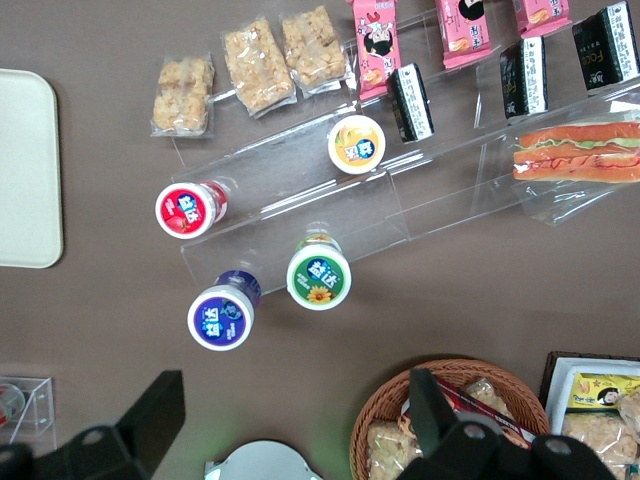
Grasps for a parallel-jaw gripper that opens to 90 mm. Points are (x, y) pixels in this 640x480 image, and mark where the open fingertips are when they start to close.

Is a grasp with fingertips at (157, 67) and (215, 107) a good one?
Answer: No

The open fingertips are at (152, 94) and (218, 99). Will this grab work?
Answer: Yes

